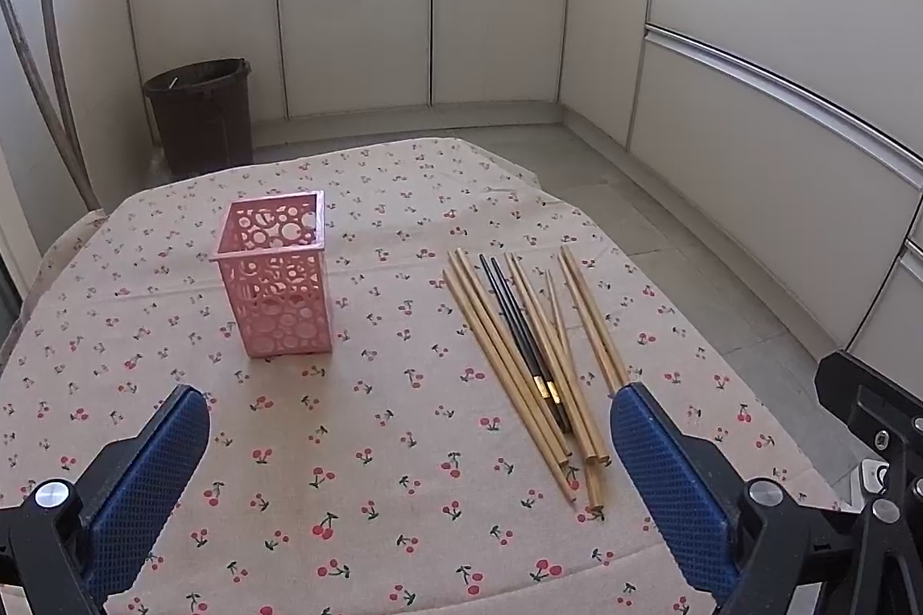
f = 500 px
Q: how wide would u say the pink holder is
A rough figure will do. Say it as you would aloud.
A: seven centimetres
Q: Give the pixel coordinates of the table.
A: (381,533)
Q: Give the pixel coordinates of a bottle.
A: not in frame
